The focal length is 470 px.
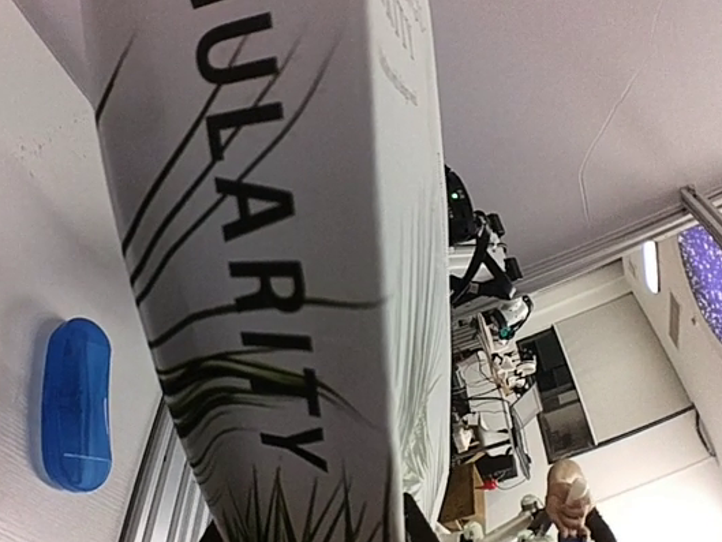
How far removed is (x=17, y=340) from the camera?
1.079 ft

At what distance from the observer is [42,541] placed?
27.0 centimetres

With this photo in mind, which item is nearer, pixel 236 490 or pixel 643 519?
pixel 236 490

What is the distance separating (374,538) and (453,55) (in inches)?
22.63

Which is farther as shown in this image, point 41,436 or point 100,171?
point 100,171

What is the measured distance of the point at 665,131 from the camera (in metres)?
0.590

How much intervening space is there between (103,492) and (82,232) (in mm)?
278

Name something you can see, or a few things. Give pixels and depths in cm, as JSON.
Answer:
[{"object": "book", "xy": [269, 227], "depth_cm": 5.3}]

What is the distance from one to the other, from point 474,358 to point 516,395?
1.751 ft

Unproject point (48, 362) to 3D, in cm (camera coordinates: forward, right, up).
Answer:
(34.1, -27.5, -8.2)

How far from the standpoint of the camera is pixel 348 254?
53 mm

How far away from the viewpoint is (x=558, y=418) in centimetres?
503.9

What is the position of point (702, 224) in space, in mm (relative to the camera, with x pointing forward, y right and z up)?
(616, 557, 75)

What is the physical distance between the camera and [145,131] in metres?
0.050

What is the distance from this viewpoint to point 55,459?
30.3 cm

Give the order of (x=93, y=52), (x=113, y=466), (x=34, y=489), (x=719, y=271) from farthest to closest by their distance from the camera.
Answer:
(x=719, y=271)
(x=113, y=466)
(x=34, y=489)
(x=93, y=52)

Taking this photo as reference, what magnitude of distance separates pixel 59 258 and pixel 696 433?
18.203 ft

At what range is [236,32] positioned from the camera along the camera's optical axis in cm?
4.7
